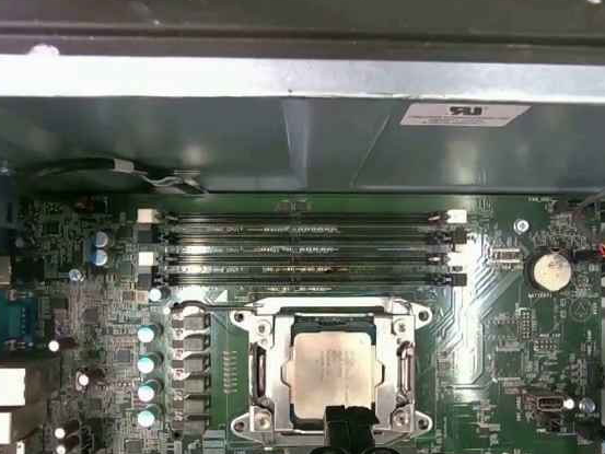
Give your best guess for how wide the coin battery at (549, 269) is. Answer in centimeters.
The coin battery at (549, 269): about 2.3 centimeters.
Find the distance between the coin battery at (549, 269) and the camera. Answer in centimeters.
Maybe 22.1 centimeters.
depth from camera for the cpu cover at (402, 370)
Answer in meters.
Estimated at 0.218 meters.
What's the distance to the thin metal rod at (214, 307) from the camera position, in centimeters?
The thin metal rod at (214, 307) sits about 22.0 centimeters away.
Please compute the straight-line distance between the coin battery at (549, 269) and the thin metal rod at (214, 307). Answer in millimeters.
Close to 172 millimeters.
